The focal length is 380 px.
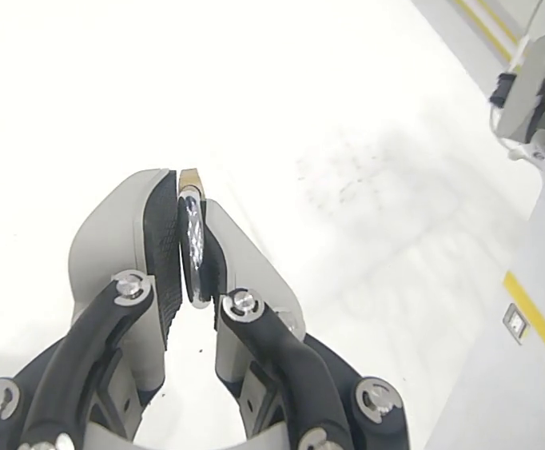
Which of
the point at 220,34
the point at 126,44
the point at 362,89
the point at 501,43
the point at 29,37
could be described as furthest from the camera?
the point at 501,43

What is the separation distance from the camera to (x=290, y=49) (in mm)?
424

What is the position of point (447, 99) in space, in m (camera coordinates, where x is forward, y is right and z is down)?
(0.581, 0.245, -0.178)

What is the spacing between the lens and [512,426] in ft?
4.897

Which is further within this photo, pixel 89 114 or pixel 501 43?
pixel 501 43

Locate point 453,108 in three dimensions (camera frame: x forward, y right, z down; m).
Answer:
(0.583, 0.254, -0.166)

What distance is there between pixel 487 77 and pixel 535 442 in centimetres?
200.8

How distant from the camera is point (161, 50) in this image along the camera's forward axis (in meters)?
0.327

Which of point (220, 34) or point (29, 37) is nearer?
point (29, 37)

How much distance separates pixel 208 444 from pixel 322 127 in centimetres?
30.6

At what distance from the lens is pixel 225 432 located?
0.836 feet

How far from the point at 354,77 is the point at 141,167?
0.304 m

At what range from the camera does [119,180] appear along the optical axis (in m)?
0.267

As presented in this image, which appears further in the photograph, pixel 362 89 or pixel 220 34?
pixel 362 89

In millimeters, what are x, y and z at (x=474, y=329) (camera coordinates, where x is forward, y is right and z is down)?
(441, 208, 109)

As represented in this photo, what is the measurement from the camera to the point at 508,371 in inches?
62.03

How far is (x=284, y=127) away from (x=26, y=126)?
23.0cm

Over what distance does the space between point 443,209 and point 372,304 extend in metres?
0.177

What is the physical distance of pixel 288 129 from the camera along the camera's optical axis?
0.379m

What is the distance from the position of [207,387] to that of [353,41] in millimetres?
443

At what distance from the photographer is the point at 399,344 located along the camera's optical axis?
1.218ft

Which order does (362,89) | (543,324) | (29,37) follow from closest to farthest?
(29,37) < (362,89) < (543,324)

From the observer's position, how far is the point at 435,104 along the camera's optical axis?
21.88 inches
